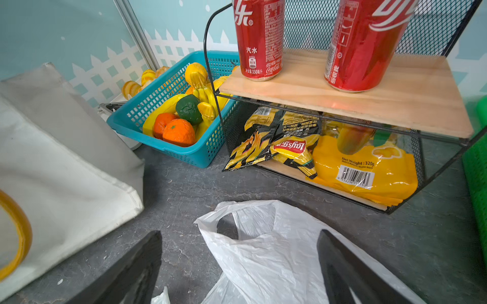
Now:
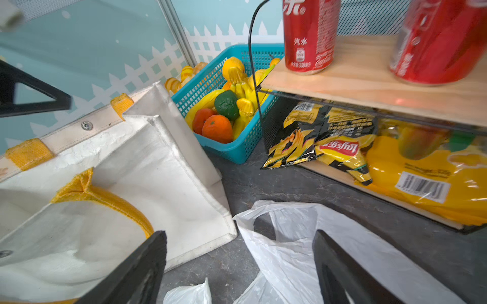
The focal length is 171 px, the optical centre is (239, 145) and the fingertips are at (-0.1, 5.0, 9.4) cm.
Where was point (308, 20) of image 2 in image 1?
[257, 32]
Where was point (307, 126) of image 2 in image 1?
[264, 128]
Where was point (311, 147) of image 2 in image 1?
[266, 147]
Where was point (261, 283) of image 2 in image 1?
[224, 283]
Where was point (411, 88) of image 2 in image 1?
[341, 94]
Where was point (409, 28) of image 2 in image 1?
[334, 45]
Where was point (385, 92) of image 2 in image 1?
[322, 97]
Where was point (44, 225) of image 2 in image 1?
out of view
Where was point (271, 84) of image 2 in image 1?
[229, 89]
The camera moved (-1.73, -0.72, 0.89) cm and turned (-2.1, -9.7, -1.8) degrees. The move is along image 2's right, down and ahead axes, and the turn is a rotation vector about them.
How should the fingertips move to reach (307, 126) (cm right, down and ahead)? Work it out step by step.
Same point in image 1: (264, 128)
Lens distortion: small
Corrected for the turn = (264, 128) rotated by (2.1, 9.7, 1.8) degrees = (295, 122)
Parallax in x = 295 - 307 = -12 px
Pixels from centre = 295 - 239 = 56 px
Depth = (focal length * move right - pixels from centre * move ahead) / parallax = (171 * (-1.73) - 56 * 0.89) / (-12) = (-295.83 - 49.84) / (-12) = -345.67 / (-12) = 28.8 cm
Right of the camera = (x - centre x) * depth / focal length = (307 - 239) * 28.8 / 171 = 11.5 cm
Down from the camera = (y - centre y) * depth / focal length = (126 - 145) * 28.8 / 171 = -3.2 cm
From the fingertips = (right, down, depth) - fingertips = (11.5, -3.2, 28.8) - (-0.1, 5.0, 9.4) = (11.6, -8.2, 19.4) cm
If I closed now, would that point be between the fingertips? no
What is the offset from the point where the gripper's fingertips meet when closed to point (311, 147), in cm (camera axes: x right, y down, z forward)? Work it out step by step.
Same point in image 1: (266, 147)
Lens distortion: small
Corrected for the turn = (266, 147) rotated by (2.1, 9.7, 1.8) degrees = (297, 142)
Parallax in x = 297 - 311 = -14 px
Pixels from centre = 297 - 239 = 58 px
Depth = (focal length * move right - pixels from centre * move ahead) / parallax = (171 * (-1.73) - 58 * 0.89) / (-14) = (-295.83 - 51.62) / (-14) = -347.45 / (-14) = 24.8 cm
Right of the camera = (x - centre x) * depth / focal length = (311 - 239) * 24.8 / 171 = 10.4 cm
Down from the camera = (y - centre y) * depth / focal length = (147 - 145) * 24.8 / 171 = 0.3 cm
From the fingertips = (right, down, depth) - fingertips = (10.4, 0.3, 24.8) - (-0.1, 5.0, 9.4) = (10.5, -4.7, 15.4) cm
If I closed now, would that point be between the fingertips? no
